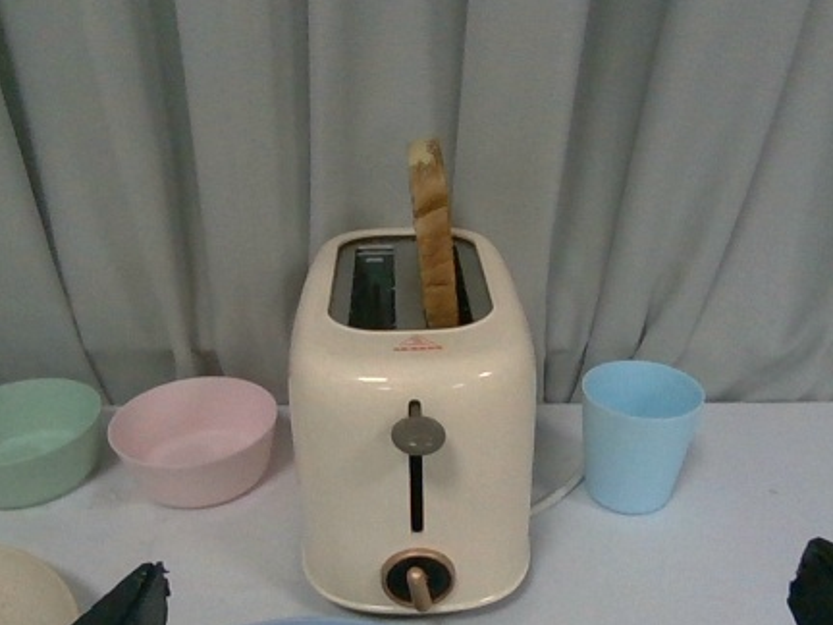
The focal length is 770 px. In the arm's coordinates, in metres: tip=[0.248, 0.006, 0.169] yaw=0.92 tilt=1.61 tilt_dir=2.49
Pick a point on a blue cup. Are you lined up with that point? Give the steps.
Blue cup: pixel (631, 425)
Where the gripper would land if lowered straight down: below the picture
Error right in the picture ≈ 0.134 m
Error up in the picture ≈ 0.324 m
Picture right, in the arm's axes = (cos(yaw), sin(yaw)) = (cos(0.92), sin(0.92)) = (0.606, 0.796)
Picture up, in the arm's axes = (-sin(yaw), cos(yaw)) = (-0.796, 0.606)
Move = error right × picture right + error up × picture up = 0.134 × (0.606, 0.796) + 0.324 × (-0.796, 0.606) = (-0.177, 0.303) m
Goal = tip + move = (0.248, 0.006) + (-0.177, 0.303) = (0.071, 0.309) m
Distance to move = √((-0.177)² + 0.303²) = 0.351 m
Lined up (within 0.02 m)? 0.351 ≥ 0.02, so no
